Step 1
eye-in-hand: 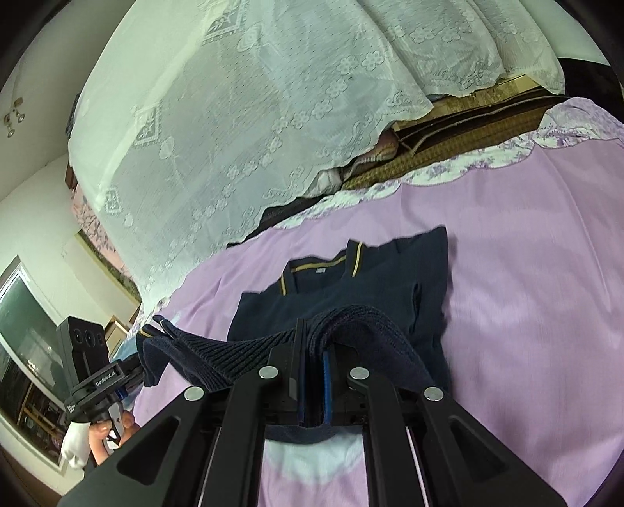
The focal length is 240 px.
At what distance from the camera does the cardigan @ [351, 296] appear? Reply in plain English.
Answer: About 12 inches.
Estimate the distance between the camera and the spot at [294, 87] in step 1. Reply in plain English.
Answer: 17 inches from the camera.
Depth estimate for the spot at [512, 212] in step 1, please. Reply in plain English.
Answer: Roughly 8 inches from the viewpoint.
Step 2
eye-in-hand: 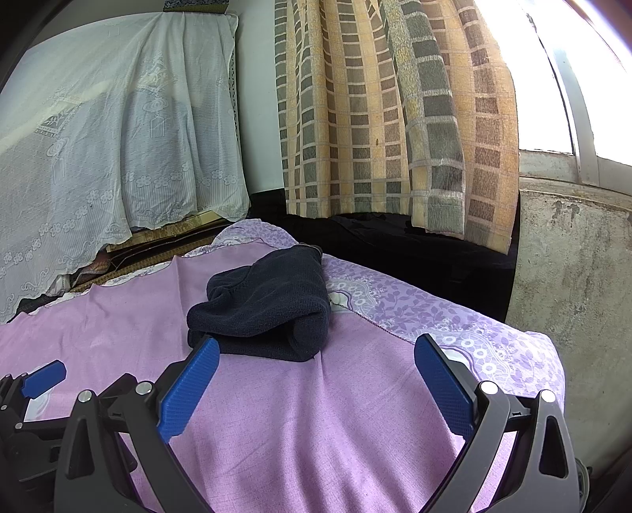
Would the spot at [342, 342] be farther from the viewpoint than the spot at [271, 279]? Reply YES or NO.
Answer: NO
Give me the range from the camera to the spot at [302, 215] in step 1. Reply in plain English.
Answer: It's about 24 inches away.
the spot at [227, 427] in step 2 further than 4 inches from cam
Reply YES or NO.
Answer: YES
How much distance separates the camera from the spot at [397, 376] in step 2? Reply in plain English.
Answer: 7 inches or so.
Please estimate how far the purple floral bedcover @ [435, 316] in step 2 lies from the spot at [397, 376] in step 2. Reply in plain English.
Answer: Around 4 inches, point to point.
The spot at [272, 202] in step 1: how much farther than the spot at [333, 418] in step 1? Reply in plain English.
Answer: It's 25 inches farther away.
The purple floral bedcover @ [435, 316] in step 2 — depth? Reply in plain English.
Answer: About 10 inches from the camera.
